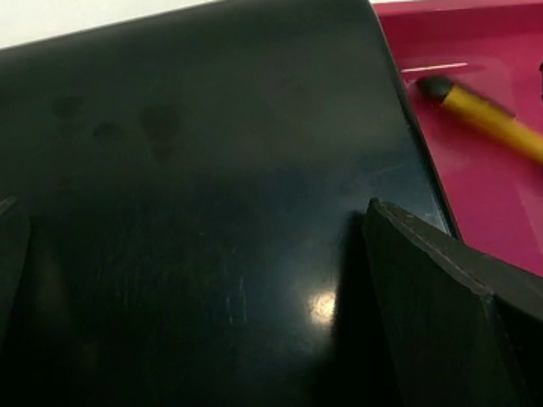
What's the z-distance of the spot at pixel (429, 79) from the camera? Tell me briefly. The spot at pixel (429, 79) sits about 24.7 cm away.
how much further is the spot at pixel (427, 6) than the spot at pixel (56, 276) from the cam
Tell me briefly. The spot at pixel (427, 6) is 5.7 cm farther back.
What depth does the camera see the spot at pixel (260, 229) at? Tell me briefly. 15.6 cm, roughly.
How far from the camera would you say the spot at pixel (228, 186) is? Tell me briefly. About 15.8 cm.
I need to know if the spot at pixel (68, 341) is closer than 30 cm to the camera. Yes
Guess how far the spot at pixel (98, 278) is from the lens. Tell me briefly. Roughly 15.2 cm.
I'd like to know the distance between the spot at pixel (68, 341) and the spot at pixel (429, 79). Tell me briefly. roughly 17.5 cm
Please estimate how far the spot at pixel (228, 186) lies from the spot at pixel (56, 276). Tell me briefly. I'd say 5.1 cm.
